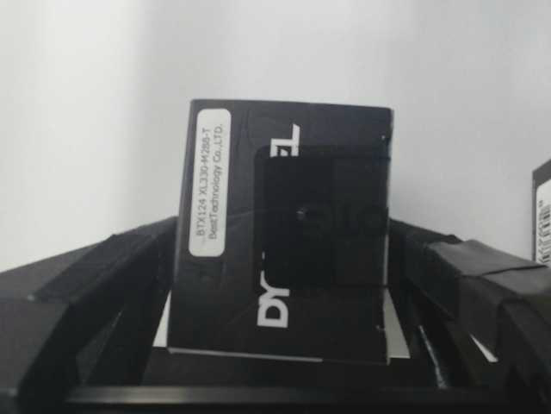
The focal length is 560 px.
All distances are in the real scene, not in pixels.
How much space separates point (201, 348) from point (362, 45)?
0.121 m

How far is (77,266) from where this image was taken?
4.08 inches

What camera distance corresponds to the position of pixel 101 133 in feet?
0.624

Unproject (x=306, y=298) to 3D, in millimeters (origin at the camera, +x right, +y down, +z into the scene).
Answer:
(7, 18, 121)

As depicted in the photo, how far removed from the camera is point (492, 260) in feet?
0.356

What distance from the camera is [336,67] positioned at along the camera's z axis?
7.46 inches

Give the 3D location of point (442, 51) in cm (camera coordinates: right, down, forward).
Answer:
(5.8, -5.5, 18.9)

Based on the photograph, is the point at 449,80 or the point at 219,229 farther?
the point at 449,80

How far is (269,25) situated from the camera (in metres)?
0.193

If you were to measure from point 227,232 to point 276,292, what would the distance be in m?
0.017

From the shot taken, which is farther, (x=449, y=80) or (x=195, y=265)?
(x=449, y=80)

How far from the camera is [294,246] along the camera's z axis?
123 mm

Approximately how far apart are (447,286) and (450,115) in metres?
0.094

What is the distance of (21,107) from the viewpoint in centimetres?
19.5

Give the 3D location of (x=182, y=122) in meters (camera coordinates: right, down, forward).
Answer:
(-0.030, -0.031, 0.189)

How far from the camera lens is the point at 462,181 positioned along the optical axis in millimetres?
181

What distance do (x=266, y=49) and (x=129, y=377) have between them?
4.61 inches

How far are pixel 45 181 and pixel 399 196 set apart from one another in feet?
0.386

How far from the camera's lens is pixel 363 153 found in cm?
12.7

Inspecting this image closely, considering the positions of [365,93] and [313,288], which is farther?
[365,93]

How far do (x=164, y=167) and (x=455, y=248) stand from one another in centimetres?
10.4
